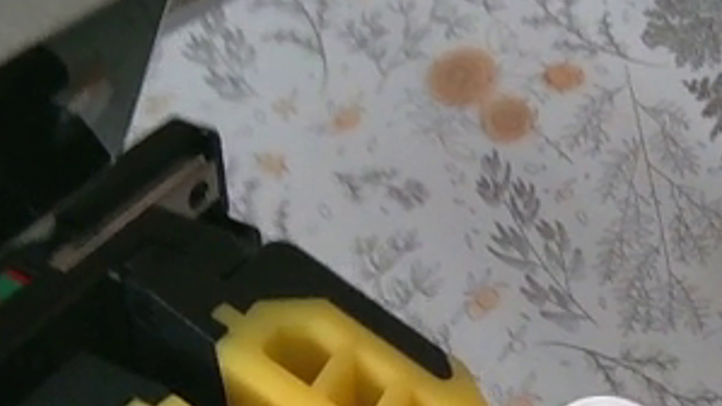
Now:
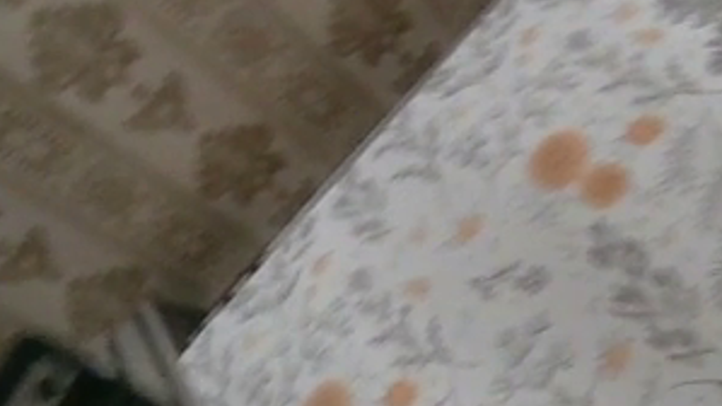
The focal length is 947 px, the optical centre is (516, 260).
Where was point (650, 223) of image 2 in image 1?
[548, 173]
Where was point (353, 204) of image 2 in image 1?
[213, 50]
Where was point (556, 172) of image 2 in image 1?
[458, 90]
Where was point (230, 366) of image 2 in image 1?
hidden
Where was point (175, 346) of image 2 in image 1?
out of view
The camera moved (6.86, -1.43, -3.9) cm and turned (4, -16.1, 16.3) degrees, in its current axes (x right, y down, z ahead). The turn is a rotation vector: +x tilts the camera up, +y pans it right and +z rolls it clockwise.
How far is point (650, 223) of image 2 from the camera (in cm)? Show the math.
Same point in image 1: (548, 173)
Lens distortion: small
Corrected for the turn = (548, 173) rotated by (-4, 16.1, -16.3) degrees = (802, 192)
Shift in x = 802 - 650 = 152 px
Pixels from centre = 802 - 516 = 286 px
Depth = (focal length × move right - pixels from centre × move ahead) / shift = (947 × 6.86 - 286 × (-3.9)) / 152 = (6496.42 - (-1115.4)) / 152 = 7611.82 / 152 = 50.1 cm
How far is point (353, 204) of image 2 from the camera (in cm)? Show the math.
Same point in image 1: (213, 50)
Lens distortion: small
Corrected for the turn = (213, 50) rotated by (-4, 16.1, -16.3) degrees = (453, 178)
Shift in x = 453 - 353 = 100 px
Pixels from centre = 453 - 516 = -63 px
Depth = (focal length × move right - pixels from centre × move ahead) / shift = (947 × 6.86 - (-63) × (-3.9)) / 100 = (6496.42 - 245.7) / 100 = 6250.72 / 100 = 62.5 cm
